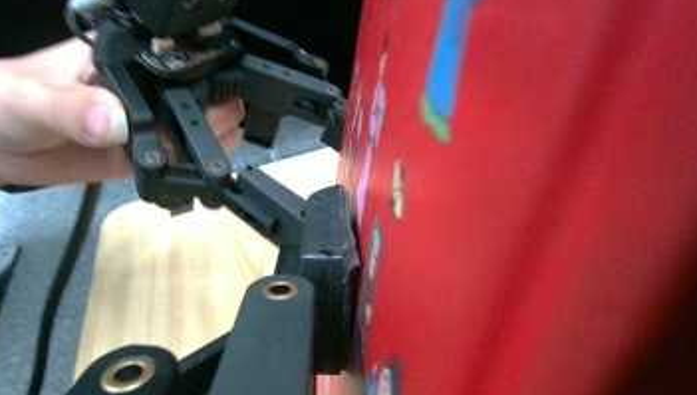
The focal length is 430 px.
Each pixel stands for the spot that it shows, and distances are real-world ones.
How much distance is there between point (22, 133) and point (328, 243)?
181 mm

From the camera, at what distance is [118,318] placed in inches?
11.62

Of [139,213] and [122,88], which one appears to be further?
[139,213]

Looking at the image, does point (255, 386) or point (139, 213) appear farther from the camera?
point (139, 213)

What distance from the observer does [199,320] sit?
0.942 ft

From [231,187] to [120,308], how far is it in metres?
0.199

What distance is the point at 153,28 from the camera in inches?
6.88

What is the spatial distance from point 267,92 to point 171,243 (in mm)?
200

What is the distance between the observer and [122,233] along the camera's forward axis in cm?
36.6

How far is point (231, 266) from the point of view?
12.67 inches

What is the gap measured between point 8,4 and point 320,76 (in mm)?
1209

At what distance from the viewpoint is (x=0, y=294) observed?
1.143 m

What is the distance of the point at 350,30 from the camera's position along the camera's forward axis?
136.5 cm

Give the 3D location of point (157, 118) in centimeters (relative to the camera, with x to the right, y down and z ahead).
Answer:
(-8.0, -3.4, 17.9)

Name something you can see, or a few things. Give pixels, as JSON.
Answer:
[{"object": "cover", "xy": [560, 155]}]

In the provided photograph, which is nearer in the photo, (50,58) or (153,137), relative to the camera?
(153,137)

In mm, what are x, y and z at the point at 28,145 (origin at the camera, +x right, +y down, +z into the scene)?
(-156, -25, 204)

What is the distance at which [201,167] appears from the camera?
6.27 inches
